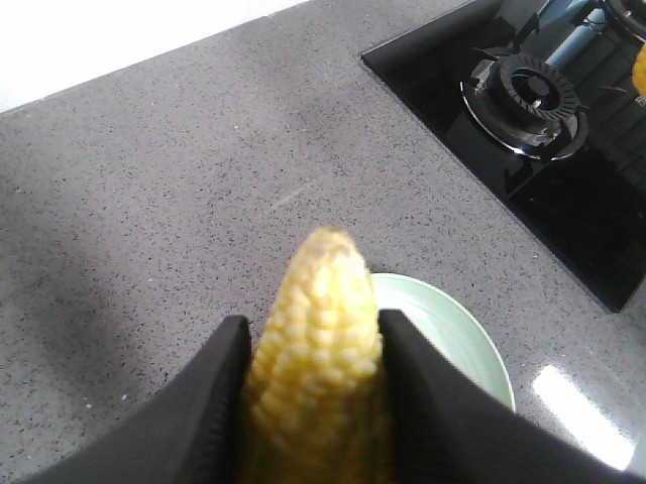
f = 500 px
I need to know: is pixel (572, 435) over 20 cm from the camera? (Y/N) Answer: Y
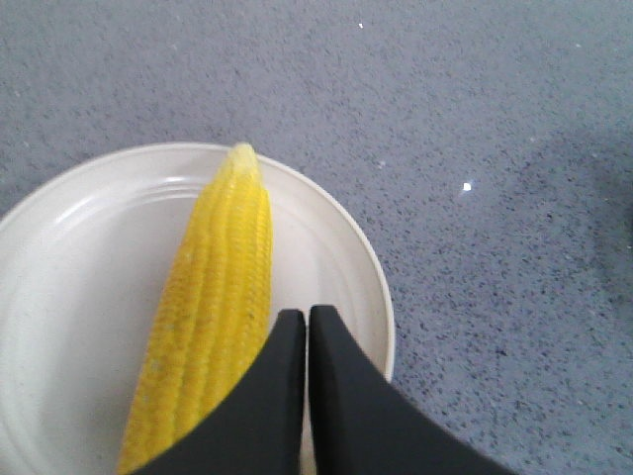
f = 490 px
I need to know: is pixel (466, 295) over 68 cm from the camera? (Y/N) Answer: N
